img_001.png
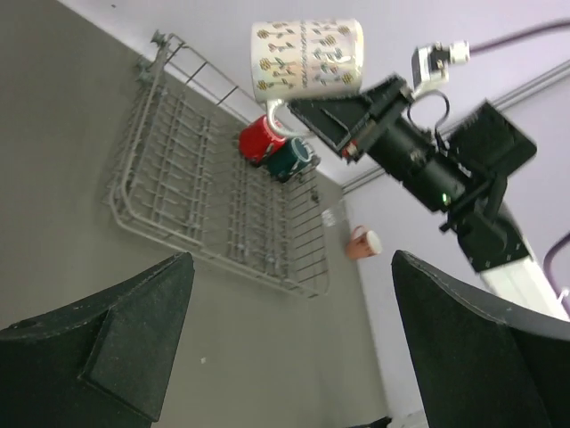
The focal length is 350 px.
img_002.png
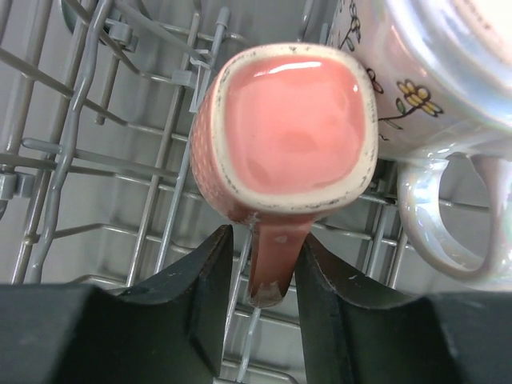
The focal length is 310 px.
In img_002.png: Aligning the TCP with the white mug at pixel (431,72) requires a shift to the right.
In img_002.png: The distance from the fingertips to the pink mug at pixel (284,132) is 3.0 inches.
